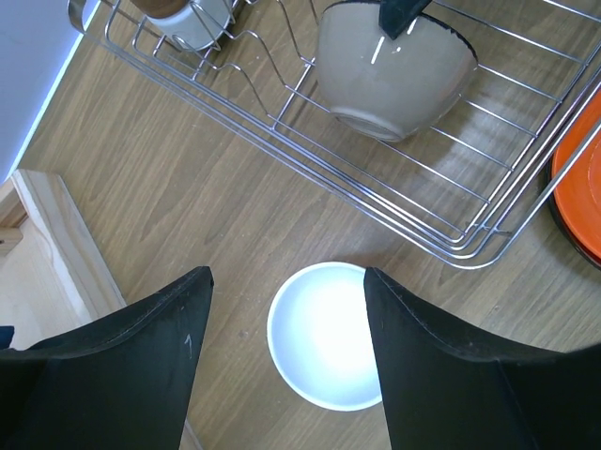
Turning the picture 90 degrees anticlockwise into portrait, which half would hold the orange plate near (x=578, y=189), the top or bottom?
Top.
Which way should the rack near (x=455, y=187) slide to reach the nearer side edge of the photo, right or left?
Right.
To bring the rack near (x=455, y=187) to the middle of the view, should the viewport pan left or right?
Right.
